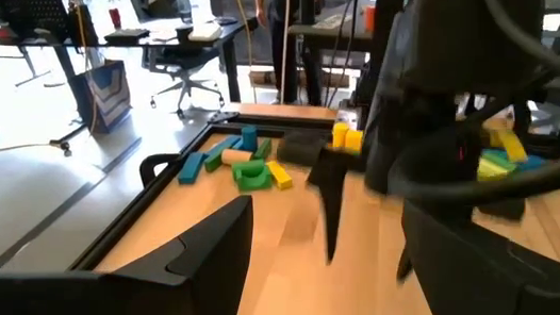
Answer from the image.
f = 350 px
- larger camera distance point (137, 139) or point (248, 75): point (248, 75)
- larger camera distance point (475, 282) or point (232, 160): point (232, 160)
- larger camera distance point (249, 202) or point (119, 200): point (119, 200)
- distance from camera to point (193, 211) (millimeters): 573
- point (475, 282) / point (193, 211) distance (millimeters): 540
